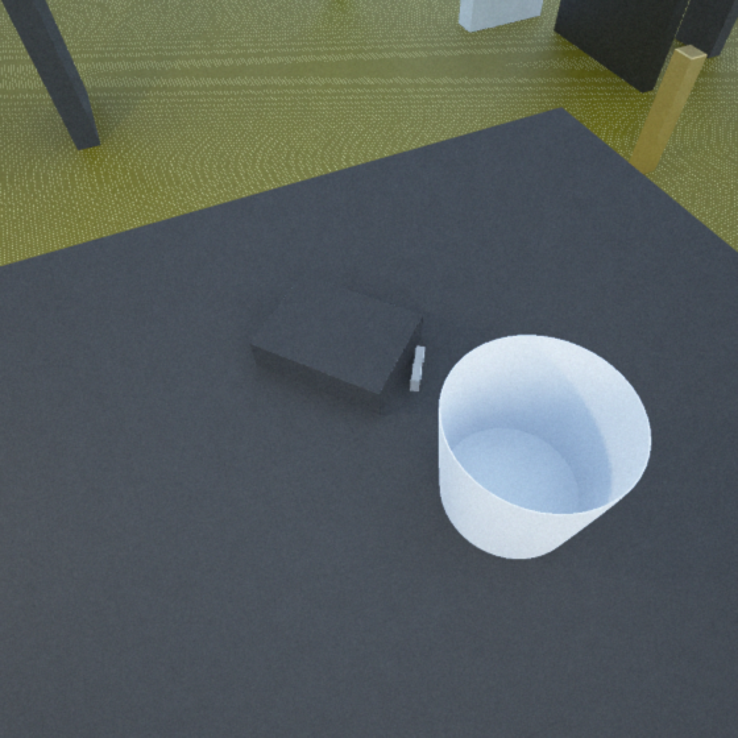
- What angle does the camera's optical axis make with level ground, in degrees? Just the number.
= 55
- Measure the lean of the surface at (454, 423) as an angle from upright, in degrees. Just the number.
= 5
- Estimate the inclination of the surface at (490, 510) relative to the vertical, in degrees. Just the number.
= 4
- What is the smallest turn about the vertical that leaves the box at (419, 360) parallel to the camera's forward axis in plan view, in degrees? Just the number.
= 13
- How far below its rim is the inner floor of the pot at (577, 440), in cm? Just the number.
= 17.5
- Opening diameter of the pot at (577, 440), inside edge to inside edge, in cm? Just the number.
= 19.7
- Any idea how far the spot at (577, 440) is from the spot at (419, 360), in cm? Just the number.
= 23.0
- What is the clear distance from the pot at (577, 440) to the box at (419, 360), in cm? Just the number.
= 9.0
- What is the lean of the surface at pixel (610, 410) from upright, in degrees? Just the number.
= 4
